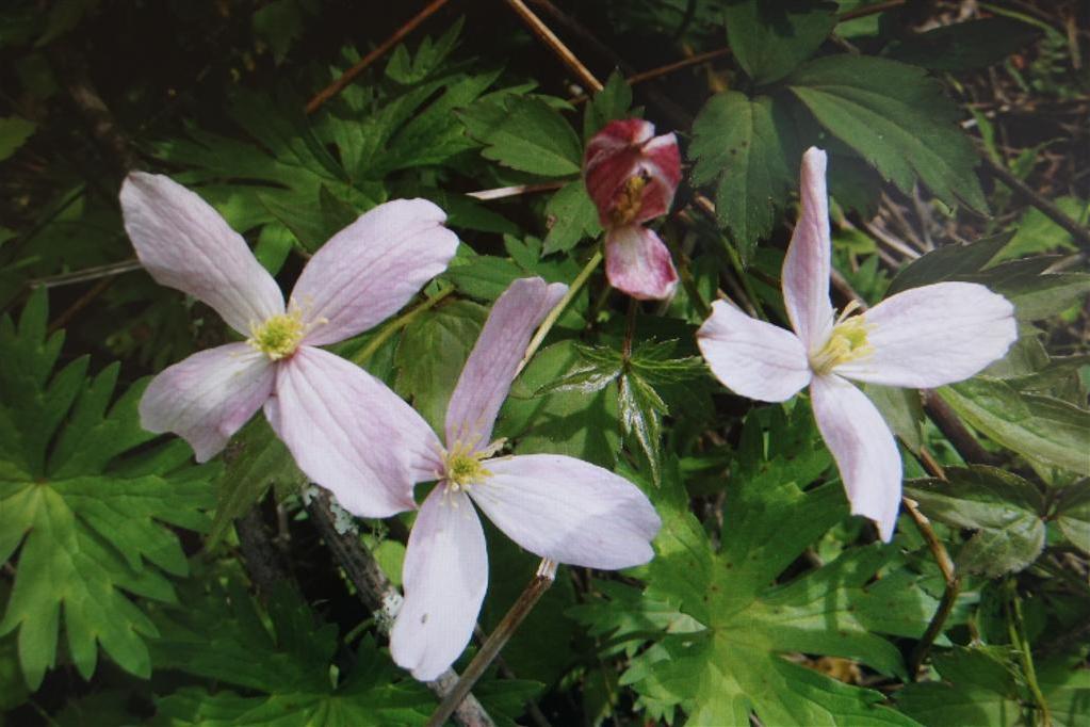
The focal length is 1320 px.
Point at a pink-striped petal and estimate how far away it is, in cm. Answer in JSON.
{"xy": [810, 258], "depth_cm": 19.9}
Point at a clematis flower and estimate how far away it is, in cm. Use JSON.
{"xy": [505, 494], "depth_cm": 19.8}
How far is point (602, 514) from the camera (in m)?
0.20
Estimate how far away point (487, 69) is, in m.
0.26
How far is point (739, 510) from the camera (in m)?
0.25
